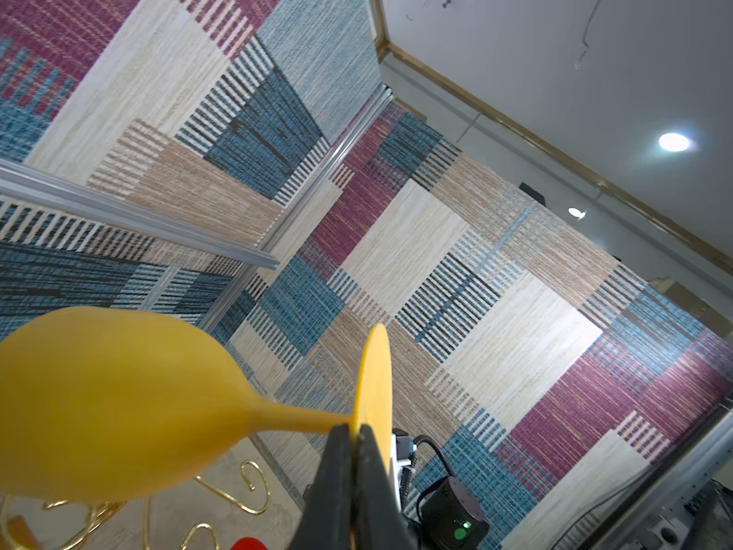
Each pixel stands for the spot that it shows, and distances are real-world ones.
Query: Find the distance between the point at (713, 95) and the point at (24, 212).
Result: 234.4 cm
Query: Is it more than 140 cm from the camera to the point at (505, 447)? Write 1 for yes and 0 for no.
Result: 0
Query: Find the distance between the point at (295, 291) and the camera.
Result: 90.4 cm
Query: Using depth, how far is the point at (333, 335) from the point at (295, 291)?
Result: 16.8 cm
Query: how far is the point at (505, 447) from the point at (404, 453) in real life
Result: 45.2 cm
